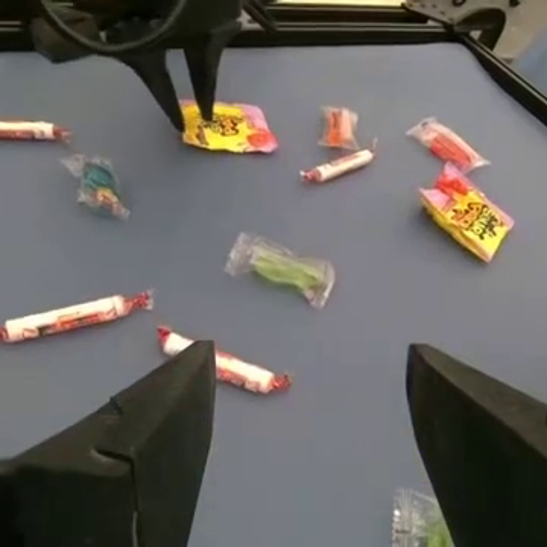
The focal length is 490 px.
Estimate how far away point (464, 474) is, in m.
0.081
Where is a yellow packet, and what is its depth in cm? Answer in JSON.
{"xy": [461, 210], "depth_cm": 39.4}
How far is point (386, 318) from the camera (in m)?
0.325
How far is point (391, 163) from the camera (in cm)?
44.2
